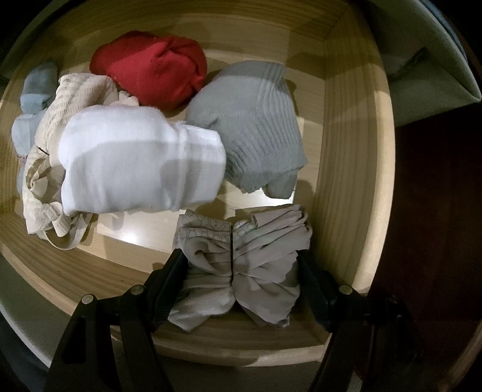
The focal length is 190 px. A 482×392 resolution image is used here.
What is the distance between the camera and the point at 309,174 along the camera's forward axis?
13.5 cm

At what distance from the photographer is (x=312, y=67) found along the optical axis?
4.82 inches

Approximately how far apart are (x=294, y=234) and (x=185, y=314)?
0.249 feet

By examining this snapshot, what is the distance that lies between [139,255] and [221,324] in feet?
0.299

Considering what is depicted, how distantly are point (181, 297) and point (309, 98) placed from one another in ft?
0.558

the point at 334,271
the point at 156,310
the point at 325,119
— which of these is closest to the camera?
the point at 156,310

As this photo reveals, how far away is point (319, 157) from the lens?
0.133 m

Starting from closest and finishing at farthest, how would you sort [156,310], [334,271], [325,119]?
[156,310] → [334,271] → [325,119]

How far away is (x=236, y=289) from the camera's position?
3.71 inches

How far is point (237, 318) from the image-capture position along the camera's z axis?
0.108 meters

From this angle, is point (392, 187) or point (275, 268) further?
point (275, 268)

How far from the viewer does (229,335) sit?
3.58 inches

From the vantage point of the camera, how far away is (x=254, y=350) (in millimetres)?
81

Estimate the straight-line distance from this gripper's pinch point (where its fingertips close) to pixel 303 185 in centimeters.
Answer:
7.1

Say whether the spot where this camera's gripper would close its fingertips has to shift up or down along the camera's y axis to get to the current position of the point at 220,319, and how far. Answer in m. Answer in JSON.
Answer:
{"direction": "down", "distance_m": 0.038}

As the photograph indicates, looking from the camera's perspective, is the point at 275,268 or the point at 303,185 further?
the point at 303,185

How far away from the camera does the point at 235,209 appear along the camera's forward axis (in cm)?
13.6

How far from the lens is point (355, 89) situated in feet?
0.263

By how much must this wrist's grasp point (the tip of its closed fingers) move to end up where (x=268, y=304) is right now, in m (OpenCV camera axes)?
(0.015, 0.018, -0.038)

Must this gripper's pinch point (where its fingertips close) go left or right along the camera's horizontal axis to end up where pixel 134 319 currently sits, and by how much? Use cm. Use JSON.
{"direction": "left", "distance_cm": 3.9}

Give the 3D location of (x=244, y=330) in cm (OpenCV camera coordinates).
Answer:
(0.3, 7.8, 9.6)

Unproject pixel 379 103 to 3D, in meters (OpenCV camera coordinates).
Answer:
(0.071, -0.051, 0.062)

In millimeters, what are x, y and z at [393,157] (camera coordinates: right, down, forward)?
(72, -22, 62)

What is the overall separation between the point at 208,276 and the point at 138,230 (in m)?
0.081

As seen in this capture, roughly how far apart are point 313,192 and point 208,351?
0.431 feet

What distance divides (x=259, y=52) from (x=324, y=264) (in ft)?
0.572

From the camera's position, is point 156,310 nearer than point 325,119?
Yes
